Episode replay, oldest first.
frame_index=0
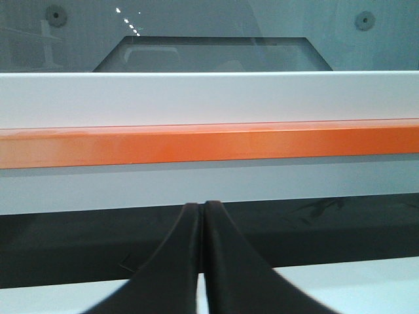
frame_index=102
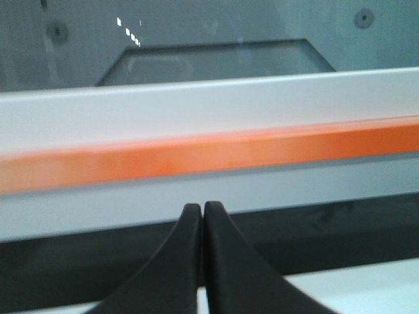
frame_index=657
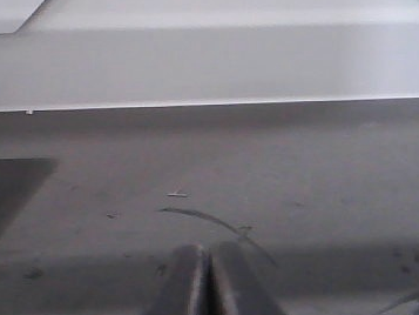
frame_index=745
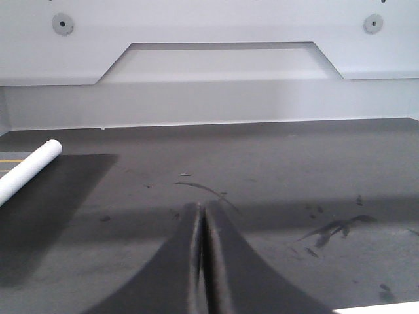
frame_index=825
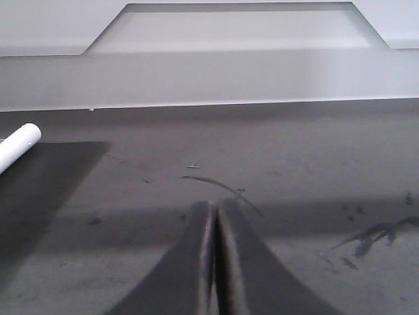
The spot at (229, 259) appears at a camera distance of 3 inches.
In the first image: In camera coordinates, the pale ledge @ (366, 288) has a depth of 10 inches.
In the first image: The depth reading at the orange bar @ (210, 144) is 8 inches.
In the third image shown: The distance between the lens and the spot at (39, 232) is 22 inches.
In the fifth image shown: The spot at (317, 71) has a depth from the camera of 39 inches.
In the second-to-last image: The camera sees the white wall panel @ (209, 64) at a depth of 37 inches.
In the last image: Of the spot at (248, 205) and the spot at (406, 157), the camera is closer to the spot at (248, 205).
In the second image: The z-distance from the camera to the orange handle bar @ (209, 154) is 8 inches.
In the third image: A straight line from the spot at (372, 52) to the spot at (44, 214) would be 26 inches long.
